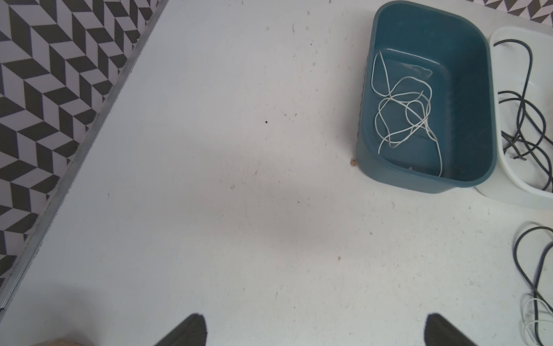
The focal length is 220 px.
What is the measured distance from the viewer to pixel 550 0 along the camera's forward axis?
0.402 metres

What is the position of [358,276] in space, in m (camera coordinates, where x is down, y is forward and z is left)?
(0.117, 0.250, -0.100)

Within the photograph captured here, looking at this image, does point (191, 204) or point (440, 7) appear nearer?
point (191, 204)

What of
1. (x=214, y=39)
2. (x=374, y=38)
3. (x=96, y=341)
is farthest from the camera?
(x=214, y=39)

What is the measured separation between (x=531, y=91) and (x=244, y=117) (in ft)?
1.570

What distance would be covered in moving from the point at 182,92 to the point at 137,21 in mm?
144

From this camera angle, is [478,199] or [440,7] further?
[440,7]

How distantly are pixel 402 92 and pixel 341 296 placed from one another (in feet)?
0.983

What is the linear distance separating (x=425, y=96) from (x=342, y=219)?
237 mm

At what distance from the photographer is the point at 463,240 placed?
262 millimetres

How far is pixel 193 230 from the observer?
0.274 m

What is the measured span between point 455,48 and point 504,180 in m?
0.207

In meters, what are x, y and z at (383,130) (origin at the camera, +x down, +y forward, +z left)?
(-0.057, 0.318, -0.161)

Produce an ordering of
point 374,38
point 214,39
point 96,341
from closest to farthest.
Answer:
point 96,341, point 374,38, point 214,39

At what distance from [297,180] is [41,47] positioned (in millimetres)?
320

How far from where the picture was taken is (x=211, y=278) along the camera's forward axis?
9.96 inches

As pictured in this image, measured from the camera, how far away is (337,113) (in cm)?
33.6

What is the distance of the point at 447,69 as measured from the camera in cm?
34.5

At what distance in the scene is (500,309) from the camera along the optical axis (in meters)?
0.228

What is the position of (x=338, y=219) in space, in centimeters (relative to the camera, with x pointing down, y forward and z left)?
(5.7, 27.7, -8.2)

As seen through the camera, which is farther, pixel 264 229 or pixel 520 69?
pixel 520 69

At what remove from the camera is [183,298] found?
0.808 ft

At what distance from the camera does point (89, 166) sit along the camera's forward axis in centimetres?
30.8
